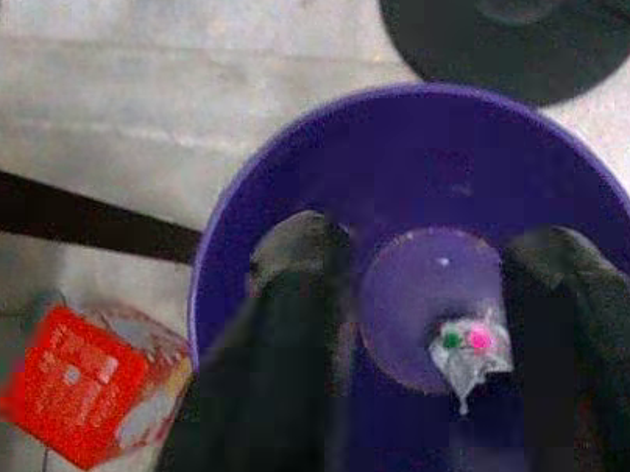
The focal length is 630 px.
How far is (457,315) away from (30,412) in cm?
40.3

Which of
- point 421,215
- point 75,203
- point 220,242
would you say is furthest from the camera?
point 421,215

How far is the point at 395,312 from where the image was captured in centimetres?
63.6

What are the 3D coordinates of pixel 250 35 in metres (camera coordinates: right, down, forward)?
(-0.071, -0.224, 0.711)

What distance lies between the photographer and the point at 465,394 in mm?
558

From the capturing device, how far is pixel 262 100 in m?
0.702

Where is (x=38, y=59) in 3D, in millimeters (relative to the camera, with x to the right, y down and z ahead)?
(-327, -210, 781)

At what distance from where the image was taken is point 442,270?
628 millimetres

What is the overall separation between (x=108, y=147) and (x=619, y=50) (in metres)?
0.558

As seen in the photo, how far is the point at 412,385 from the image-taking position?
2.024 ft

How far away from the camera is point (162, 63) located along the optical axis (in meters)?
0.736

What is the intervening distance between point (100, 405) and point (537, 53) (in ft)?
1.742

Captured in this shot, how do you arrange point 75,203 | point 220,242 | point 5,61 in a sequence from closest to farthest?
point 220,242 → point 75,203 → point 5,61

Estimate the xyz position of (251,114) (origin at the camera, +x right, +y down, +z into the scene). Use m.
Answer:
(-0.069, -0.134, 0.704)

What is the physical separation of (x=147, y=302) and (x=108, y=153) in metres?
0.177

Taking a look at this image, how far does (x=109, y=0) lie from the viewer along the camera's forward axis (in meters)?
0.762

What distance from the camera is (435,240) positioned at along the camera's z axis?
0.631m

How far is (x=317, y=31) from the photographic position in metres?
0.691

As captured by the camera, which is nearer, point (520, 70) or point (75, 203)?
point (75, 203)

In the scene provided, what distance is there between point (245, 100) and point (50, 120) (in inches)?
9.40

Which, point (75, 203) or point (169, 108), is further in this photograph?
point (169, 108)

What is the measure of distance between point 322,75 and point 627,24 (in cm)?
31.4

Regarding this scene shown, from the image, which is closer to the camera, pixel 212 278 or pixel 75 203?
pixel 212 278
